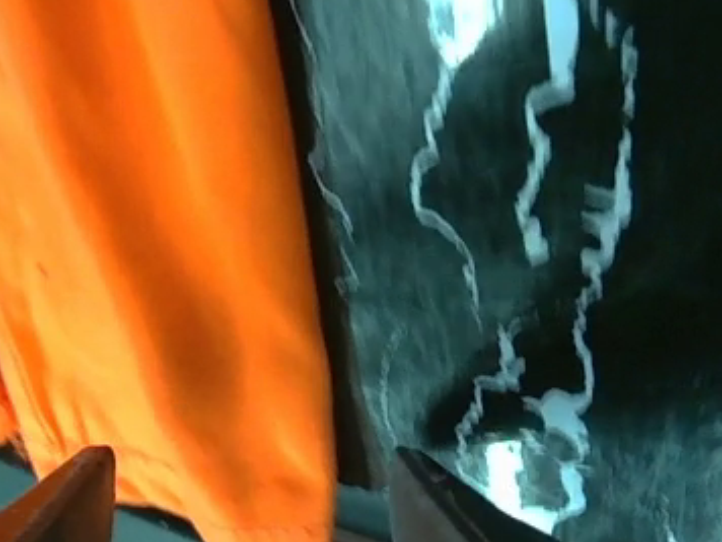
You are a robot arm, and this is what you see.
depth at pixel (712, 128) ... 10 centimeters
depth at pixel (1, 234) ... 16 centimeters
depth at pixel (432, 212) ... 12 centimeters
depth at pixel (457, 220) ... 12 centimeters
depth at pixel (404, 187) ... 12 centimeters
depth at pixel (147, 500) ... 19 centimeters
